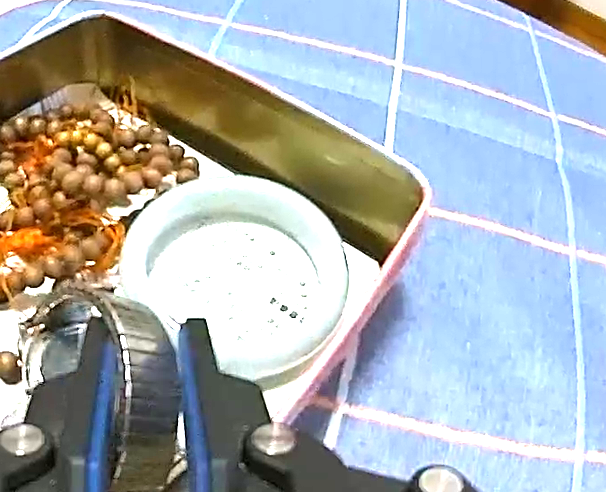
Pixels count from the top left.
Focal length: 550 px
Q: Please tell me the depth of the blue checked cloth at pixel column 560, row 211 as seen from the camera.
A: 23.1 centimeters.
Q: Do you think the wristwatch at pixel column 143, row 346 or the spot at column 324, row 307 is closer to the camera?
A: The wristwatch at pixel column 143, row 346.
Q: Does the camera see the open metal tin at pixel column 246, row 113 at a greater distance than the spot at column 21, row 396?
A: Yes.
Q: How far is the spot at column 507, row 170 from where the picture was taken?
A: 23.9 centimeters.
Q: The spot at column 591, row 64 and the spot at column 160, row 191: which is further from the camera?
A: The spot at column 591, row 64.
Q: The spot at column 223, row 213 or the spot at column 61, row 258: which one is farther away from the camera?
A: The spot at column 223, row 213.
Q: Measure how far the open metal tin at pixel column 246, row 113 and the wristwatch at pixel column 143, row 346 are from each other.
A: 10.3 centimeters.
